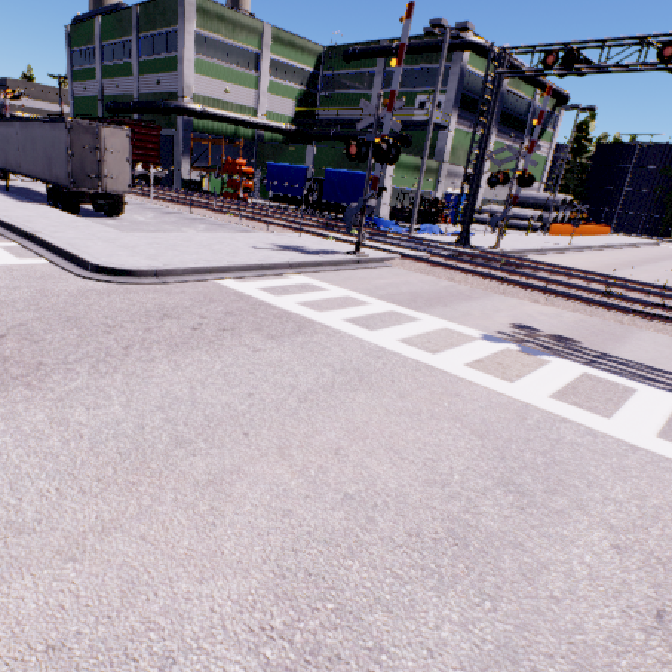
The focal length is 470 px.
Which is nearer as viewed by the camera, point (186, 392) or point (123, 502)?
point (123, 502)

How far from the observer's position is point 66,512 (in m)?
3.59

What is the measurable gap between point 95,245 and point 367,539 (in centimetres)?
1200

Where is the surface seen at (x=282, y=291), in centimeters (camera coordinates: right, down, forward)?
(-133, -107, 1157)

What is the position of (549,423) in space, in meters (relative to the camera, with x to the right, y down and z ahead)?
(2.81, 1.17, 6.38)

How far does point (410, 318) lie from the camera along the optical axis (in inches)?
421

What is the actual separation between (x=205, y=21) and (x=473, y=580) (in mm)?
47183

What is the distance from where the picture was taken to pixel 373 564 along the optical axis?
140 inches

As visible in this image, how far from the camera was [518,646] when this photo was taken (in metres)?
3.06

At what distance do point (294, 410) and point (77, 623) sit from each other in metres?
3.30

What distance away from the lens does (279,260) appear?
14.0 meters

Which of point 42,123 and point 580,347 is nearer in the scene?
point 580,347

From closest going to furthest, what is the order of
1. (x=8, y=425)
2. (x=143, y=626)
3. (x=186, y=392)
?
(x=143, y=626) < (x=8, y=425) < (x=186, y=392)

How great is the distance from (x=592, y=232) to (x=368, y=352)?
51060 millimetres

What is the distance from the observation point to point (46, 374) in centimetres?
576

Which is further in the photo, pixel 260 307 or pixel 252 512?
pixel 260 307

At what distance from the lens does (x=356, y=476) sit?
4603mm

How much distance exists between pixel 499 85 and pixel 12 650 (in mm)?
25815

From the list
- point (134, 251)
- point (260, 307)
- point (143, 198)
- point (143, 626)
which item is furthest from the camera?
point (143, 198)

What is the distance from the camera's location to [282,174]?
33.2m

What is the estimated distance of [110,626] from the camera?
9.03ft

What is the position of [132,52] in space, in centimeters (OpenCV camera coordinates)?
(-1895, -2622, 4419)

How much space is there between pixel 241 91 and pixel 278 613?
159 feet
